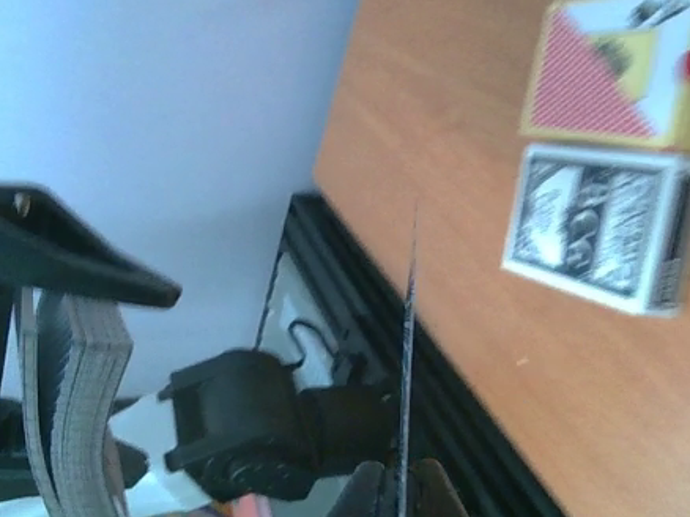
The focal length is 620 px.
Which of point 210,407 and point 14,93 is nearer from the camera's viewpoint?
point 210,407

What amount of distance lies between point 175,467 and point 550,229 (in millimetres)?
245

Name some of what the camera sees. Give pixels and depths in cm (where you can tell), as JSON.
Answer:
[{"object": "red-and-yellow box", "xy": [626, 57], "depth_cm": 25.2}, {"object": "single card", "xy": [410, 341]}, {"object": "black-and-white box", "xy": [610, 229], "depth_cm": 25.3}]

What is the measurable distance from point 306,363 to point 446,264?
24.5cm

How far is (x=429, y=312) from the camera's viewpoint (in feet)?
1.341

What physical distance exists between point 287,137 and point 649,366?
0.458m

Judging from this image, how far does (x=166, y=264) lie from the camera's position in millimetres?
667

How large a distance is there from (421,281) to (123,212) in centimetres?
34.0

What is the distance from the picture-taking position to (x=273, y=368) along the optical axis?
397 millimetres

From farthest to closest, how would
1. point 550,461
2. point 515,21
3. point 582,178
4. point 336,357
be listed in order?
point 336,357
point 515,21
point 550,461
point 582,178

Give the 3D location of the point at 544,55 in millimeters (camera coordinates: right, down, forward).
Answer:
(98, -99, 297)

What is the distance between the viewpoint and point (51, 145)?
1.869 feet

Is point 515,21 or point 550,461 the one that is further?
point 515,21

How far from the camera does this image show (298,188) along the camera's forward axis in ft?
2.195

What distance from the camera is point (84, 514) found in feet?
0.531

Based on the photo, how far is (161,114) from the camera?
1.922 ft

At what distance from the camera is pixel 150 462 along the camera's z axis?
0.359 m

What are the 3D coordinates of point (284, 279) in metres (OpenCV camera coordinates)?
(-0.064, 0.023, 0.675)
